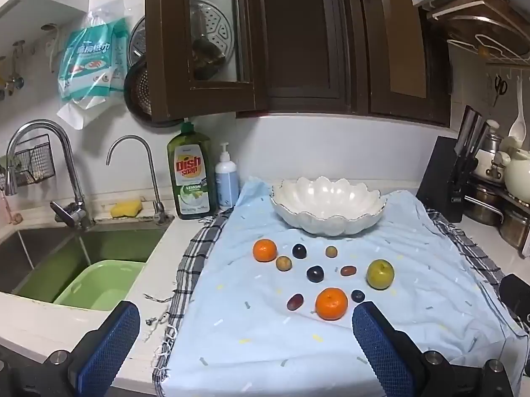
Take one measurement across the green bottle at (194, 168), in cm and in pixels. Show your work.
Real size ≈ 11.0 cm
Edge pixels: (170, 172), (213, 166)
Apparent size = √((213 - 170)² + (172 - 166)²) = 43 px
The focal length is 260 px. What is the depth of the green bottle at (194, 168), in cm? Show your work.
Depth = focal length × real size / apparent size = 260 × 11.0 / 43 = 66.5 cm
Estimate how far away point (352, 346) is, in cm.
28.2
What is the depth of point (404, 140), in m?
0.660
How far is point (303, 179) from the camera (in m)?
0.712
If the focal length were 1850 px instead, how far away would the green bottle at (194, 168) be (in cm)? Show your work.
Depth = focal length × real size / apparent size = 1850 × 11.0 / 43 = 473.3 cm
